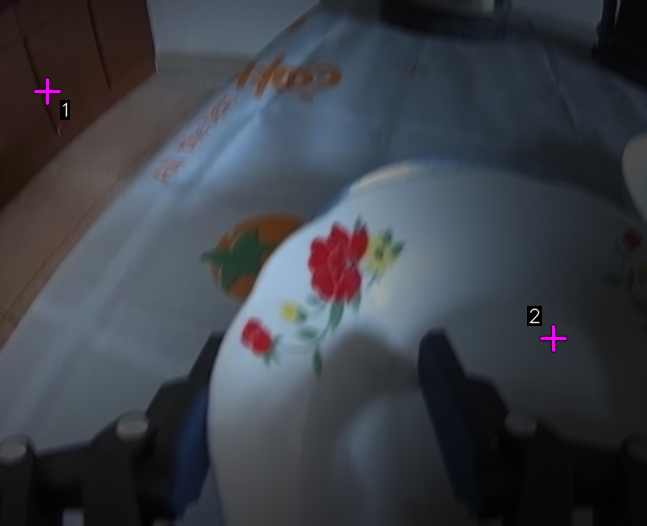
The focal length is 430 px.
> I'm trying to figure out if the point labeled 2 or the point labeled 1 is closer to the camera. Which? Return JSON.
{"result": "point labeled 2"}
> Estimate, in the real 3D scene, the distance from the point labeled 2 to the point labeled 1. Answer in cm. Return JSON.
{"result_cm": 197.7}
